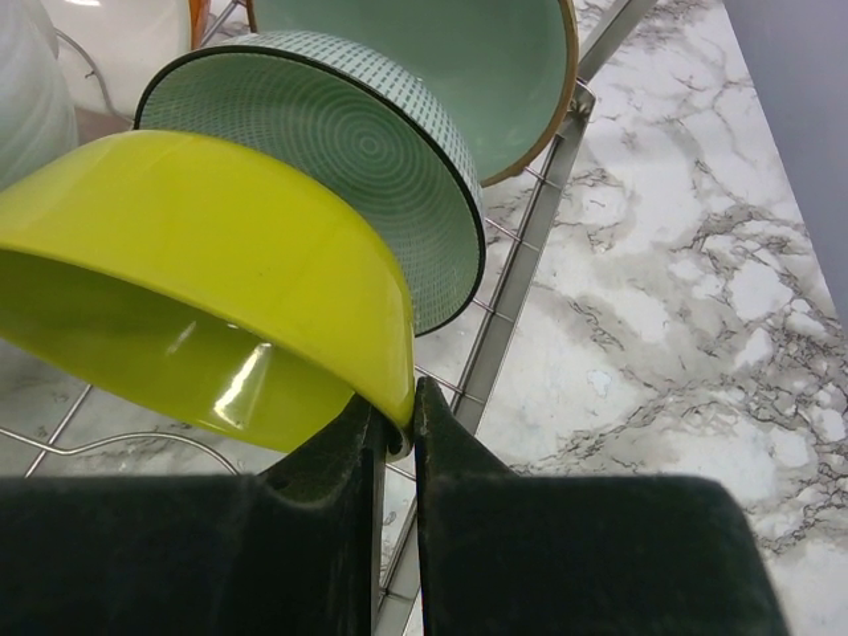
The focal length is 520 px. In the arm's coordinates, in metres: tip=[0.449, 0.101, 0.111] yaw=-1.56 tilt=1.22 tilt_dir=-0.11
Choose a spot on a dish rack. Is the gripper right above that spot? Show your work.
Dish rack: pixel (469, 394)
Going straight down, the gripper lands at: (350, 431)
Offset right in the picture ≈ 0.058 m
Offset up in the picture ≈ 0.020 m
Picture right, in the arm's axes = (cos(yaw), sin(yaw)) = (cos(-1.56), sin(-1.56)) = (0.011, -1.000)
Picture up, in the arm's axes = (-sin(yaw), cos(yaw)) = (1.000, 0.011)
Move = offset right · picture right + offset up · picture up = 0.058 · (0.011, -1.000) + 0.020 · (1.000, 0.011) = (0.021, -0.058) m
Target = tip + move = (0.449, 0.101) + (0.021, -0.058) = (0.470, 0.043) m
Length of the move = √(0.021² + (-0.058)²) = 0.062 m
Lined up (within 0.02 m)? 0.062 ≥ 0.02, so no
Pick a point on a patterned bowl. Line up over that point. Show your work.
Patterned bowl: pixel (313, 100)
Going straight down, the gripper lands at: (350, 431)
Offset right in the picture ≈ -0.033 m
Offset up in the picture ≈ 0.095 m
Picture right, in the arm's axes = (cos(yaw), sin(yaw)) = (cos(-1.56), sin(-1.56)) = (0.011, -1.000)
Picture up, in the arm's axes = (-sin(yaw), cos(yaw)) = (1.000, 0.011)
Move = offset right · picture right + offset up · picture up = -0.033 · (0.011, -1.000) + 0.095 · (1.000, 0.011) = (0.095, 0.034) m
Target = tip + move = (0.449, 0.101) + (0.095, 0.034) = (0.544, 0.135) m
Length of the move = √(0.095² + 0.034²) = 0.101 m
Already lined up (within 0.02 m)? 0.101 ≥ 0.02, so no
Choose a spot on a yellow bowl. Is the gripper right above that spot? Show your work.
Yellow bowl: pixel (180, 270)
Going straight down, the gripper lands at: (350, 431)
Offset right in the picture ≈ -0.055 m
Offset up in the picture ≈ 0.005 m
Picture right, in the arm's axes = (cos(yaw), sin(yaw)) = (cos(-1.56), sin(-1.56)) = (0.011, -1.000)
Picture up, in the arm's axes = (-sin(yaw), cos(yaw)) = (1.000, 0.011)
Move = offset right · picture right + offset up · picture up = -0.055 · (0.011, -1.000) + 0.005 · (1.000, 0.011) = (0.004, 0.055) m
Target = tip + move = (0.449, 0.101) + (0.004, 0.055) = (0.453, 0.156) m
Length of the move = √(0.004² + 0.055²) = 0.055 m
Lined up (within 0.02 m)? 0.055 ≥ 0.02, so no
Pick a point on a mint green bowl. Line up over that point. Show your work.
Mint green bowl: pixel (496, 60)
Going straight down, the gripper lands at: (350, 431)
Offset right in the picture ≈ 0.035 m
Offset up in the picture ≈ 0.133 m
Picture right, in the arm's axes = (cos(yaw), sin(yaw)) = (cos(-1.56), sin(-1.56)) = (0.011, -1.000)
Picture up, in the arm's axes = (-sin(yaw), cos(yaw)) = (1.000, 0.011)
Move = offset right · picture right + offset up · picture up = 0.035 · (0.011, -1.000) + 0.133 · (1.000, 0.011) = (0.133, -0.034) m
Target = tip + move = (0.449, 0.101) + (0.133, -0.034) = (0.582, 0.067) m
Length of the move = √(0.133² + (-0.034)²) = 0.137 m
Already lined up (within 0.02 m)? 0.137 ≥ 0.02, so no
